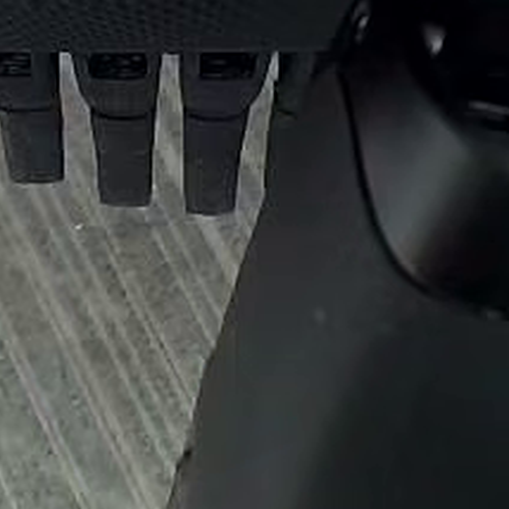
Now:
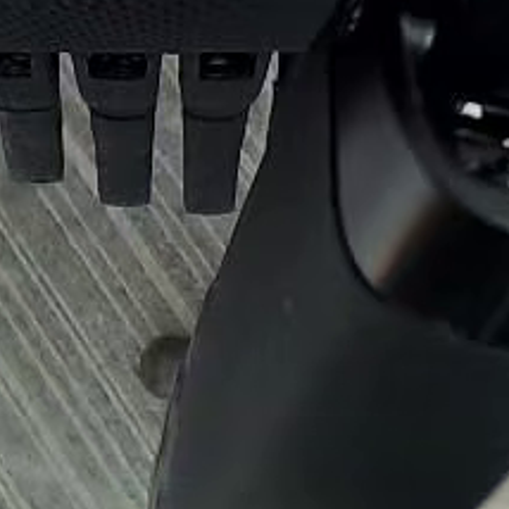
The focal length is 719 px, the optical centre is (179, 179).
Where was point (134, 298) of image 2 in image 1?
hidden
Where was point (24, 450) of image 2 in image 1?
[116, 486]
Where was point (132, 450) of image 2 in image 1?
hidden
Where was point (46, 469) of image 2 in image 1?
out of view
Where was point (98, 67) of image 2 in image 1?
on the gripper
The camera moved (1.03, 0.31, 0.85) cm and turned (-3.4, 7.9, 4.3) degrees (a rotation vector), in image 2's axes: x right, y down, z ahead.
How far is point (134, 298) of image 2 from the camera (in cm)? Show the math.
Match in image 1: hidden, so can't triangulate
Depth: about 57.9 cm
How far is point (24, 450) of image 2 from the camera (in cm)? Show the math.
Match in image 1: (116, 486)
Lens distortion: small
Corrected for the turn = (116, 486) rotated by (3.4, -7.9, -4.3) degrees = (39, 450)
Shift in x = 39 - 24 = 15 px
Pixels from centre = 39 - 179 = -140 px
Depth = (focal length * move right - pixels from centre * move ahead) / shift = (719 * 1.03 - (-140) * 0.85) / 15 = (740.57 - (-119)) / 15 = 859.57 / 15 = 57.3 cm
